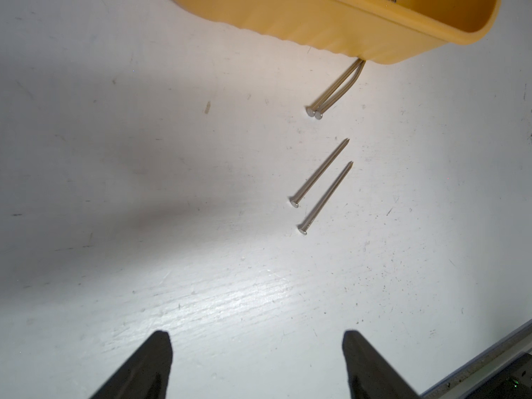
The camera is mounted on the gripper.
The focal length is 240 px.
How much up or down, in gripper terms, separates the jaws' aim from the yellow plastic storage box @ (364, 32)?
Just 11.2 cm up.
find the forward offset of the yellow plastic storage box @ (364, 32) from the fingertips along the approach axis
Roughly 11.8 cm ahead of the tips.
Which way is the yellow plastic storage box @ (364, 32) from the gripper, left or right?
Right, I think.
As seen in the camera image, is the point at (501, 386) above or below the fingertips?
In the camera image, the point at (501, 386) is below the fingertips.
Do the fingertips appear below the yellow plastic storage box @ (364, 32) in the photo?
Yes.
